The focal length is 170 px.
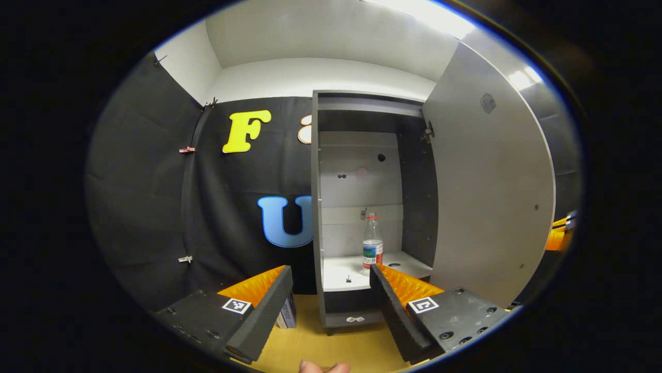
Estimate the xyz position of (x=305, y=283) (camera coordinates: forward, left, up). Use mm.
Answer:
(762, 132, -587)

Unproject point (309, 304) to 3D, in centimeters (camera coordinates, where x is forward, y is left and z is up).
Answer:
(64.1, 10.2, -67.2)

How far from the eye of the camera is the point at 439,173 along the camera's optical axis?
0.398 m

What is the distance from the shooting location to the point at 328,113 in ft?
1.547

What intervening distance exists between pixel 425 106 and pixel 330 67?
109.2cm

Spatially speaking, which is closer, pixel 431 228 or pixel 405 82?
pixel 431 228

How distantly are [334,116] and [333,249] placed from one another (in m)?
0.565

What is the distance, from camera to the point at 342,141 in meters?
0.678

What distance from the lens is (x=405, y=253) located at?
598 mm

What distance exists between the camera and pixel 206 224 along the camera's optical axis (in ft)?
2.420

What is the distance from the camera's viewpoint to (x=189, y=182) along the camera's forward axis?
2.357 ft

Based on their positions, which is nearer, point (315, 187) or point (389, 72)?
point (315, 187)

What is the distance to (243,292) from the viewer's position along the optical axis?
85mm

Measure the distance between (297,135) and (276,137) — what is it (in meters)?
0.119

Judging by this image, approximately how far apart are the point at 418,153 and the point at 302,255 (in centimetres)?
74.7

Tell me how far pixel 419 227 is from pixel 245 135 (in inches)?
39.76

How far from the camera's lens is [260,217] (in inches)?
30.95

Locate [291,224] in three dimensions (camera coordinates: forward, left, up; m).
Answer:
(0.799, 0.192, -0.204)

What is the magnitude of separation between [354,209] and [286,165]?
1.456 ft

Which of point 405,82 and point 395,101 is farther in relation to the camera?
point 405,82

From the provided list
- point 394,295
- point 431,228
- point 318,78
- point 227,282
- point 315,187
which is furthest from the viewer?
point 318,78

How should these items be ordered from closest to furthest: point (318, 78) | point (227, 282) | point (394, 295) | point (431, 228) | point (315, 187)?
1. point (394, 295)
2. point (315, 187)
3. point (431, 228)
4. point (227, 282)
5. point (318, 78)

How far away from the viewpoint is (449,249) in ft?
1.065
